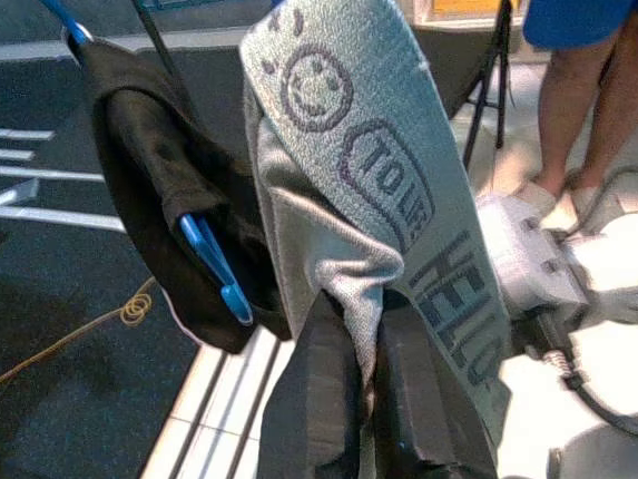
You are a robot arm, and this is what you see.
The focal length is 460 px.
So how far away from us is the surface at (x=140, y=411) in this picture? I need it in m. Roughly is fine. approx. 0.96 m
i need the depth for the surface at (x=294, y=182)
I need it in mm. approx. 91 mm
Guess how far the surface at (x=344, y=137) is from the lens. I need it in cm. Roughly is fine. approx. 9 cm
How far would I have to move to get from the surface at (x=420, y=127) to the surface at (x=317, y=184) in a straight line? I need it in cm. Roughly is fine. approx. 3 cm
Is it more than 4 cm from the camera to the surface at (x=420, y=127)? yes
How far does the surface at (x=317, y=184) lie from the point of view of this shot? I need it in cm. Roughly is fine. approx. 9 cm
